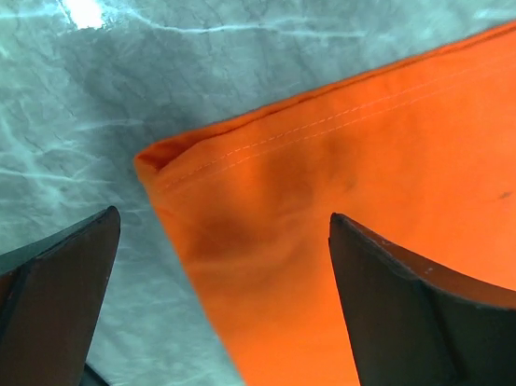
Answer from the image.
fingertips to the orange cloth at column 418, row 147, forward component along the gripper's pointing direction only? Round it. 4 cm
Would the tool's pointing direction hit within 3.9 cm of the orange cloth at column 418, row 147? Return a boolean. False
